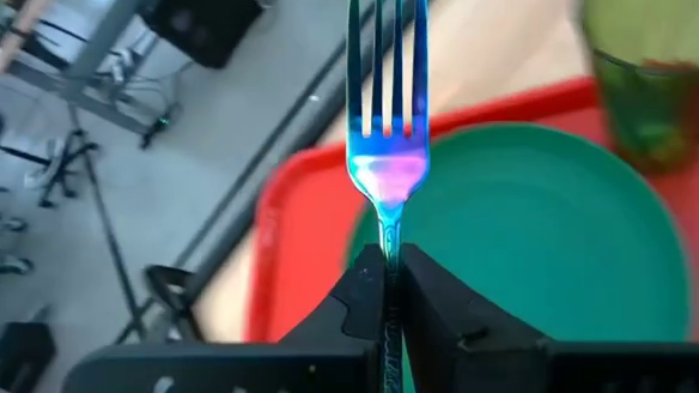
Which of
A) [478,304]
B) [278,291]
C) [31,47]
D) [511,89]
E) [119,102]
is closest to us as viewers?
[478,304]

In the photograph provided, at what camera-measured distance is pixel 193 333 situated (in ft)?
1.528

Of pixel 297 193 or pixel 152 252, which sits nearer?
pixel 297 193

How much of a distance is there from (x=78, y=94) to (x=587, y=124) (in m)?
2.692

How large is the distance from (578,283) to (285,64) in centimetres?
197.6

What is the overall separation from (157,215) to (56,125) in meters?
1.802

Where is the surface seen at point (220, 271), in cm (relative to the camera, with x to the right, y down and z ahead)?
(-16.4, 9.5, 49.5)

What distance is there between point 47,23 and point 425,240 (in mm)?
2728

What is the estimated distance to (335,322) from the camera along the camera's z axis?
0.209 feet

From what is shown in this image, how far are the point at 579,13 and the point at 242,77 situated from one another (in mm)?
2221

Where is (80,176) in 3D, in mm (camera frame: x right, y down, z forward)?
(-2001, -147, 2905)

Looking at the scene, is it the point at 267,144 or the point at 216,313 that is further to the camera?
the point at 267,144

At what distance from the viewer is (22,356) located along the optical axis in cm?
218.8

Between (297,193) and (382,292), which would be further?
(297,193)

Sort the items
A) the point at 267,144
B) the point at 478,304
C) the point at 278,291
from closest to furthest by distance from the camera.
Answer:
the point at 478,304
the point at 278,291
the point at 267,144

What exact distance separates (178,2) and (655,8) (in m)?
2.295

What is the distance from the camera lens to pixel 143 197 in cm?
234.8

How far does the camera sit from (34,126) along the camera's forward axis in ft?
11.335

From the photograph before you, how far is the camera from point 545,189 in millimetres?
317

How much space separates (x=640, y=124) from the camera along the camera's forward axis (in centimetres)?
22.3

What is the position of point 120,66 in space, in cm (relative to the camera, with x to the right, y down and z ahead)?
(-151.3, -85.7, 257.7)

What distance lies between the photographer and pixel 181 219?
2.066 m

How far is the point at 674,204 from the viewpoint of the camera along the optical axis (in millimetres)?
269
